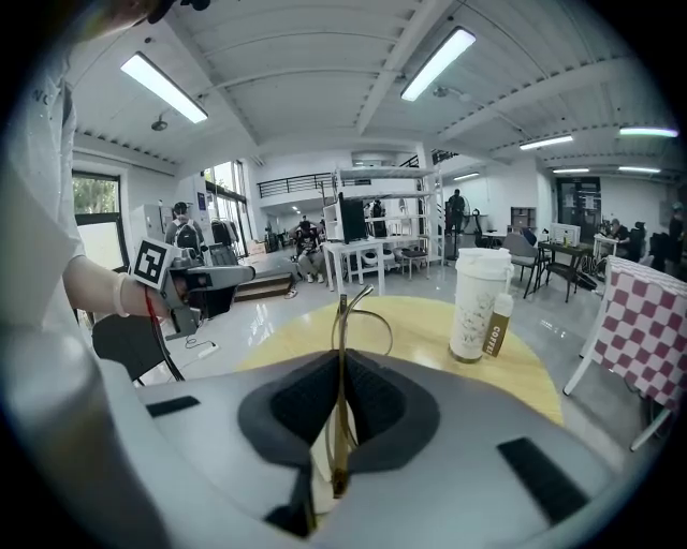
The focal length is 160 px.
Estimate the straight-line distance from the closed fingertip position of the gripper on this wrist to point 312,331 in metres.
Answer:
0.307

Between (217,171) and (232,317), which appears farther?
(217,171)

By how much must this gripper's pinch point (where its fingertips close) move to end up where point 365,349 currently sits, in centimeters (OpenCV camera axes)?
(5.4, 10.7, 20.7)

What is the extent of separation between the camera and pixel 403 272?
9.162 feet

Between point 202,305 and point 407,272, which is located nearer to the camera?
point 202,305

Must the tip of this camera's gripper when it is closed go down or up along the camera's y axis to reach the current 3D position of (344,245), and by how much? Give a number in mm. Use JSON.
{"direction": "up", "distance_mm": 344}

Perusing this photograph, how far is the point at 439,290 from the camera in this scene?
204.5 cm

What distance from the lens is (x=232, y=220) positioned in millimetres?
5329

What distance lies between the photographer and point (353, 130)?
2.517 metres

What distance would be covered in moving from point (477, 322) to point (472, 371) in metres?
0.099

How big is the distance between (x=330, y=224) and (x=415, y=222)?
168.99 inches

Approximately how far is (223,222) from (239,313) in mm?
3359

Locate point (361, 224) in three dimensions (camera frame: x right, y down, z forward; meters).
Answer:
(0.221, -0.555, 1.859)

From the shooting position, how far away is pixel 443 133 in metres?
2.515

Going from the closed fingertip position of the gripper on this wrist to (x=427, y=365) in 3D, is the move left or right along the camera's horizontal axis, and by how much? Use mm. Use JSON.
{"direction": "right", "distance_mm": 158}

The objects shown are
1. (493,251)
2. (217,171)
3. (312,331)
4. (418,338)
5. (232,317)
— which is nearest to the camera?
(493,251)

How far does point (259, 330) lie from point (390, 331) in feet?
5.955

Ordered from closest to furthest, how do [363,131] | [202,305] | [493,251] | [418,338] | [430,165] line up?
[493,251] < [202,305] < [418,338] < [363,131] < [430,165]

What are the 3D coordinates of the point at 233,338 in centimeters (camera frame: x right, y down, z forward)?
(-124.8, 76.6, 157.4)

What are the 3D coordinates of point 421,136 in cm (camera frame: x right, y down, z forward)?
(168.8, -289.4, 266.6)

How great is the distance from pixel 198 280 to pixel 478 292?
41.2 centimetres

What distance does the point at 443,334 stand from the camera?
1.016 feet

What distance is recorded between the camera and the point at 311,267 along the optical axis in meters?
3.186

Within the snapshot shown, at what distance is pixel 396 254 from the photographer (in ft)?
9.307

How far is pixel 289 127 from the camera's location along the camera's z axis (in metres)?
2.223

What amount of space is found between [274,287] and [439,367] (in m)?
2.795

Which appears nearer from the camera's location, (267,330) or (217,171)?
(267,330)
